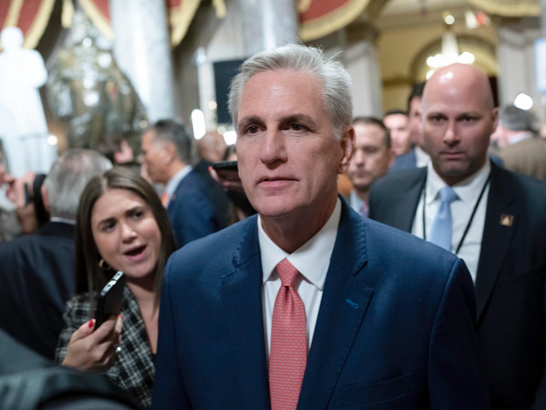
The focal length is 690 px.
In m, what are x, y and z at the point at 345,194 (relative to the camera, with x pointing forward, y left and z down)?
(4.69, -0.50, -0.07)

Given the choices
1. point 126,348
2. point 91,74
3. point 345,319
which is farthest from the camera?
point 91,74

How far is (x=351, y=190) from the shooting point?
469cm

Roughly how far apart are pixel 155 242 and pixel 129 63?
34.7 feet

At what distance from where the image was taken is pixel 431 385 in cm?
150

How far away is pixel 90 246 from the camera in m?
2.63

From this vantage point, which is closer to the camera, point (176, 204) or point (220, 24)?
point (176, 204)

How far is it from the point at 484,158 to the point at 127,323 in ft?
4.72

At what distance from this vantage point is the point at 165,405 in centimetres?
167

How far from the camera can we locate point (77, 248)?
263cm

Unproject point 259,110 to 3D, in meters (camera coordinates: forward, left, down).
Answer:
(1.56, 0.03, -0.21)

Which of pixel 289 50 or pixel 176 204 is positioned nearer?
pixel 289 50

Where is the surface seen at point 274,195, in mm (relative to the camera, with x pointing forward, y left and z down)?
(1557, -4, -23)

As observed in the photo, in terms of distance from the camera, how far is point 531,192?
2.44m

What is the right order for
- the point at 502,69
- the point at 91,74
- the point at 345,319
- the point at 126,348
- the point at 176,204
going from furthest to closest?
the point at 502,69 → the point at 91,74 → the point at 176,204 → the point at 126,348 → the point at 345,319

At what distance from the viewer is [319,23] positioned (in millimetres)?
13636

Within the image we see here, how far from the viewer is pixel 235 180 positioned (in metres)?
2.69

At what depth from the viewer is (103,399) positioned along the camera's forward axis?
530 mm

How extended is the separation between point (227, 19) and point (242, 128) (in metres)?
14.4

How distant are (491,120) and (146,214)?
136cm

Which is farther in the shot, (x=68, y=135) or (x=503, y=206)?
(x=68, y=135)

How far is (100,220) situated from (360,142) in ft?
6.93

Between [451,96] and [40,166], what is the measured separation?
1168 centimetres
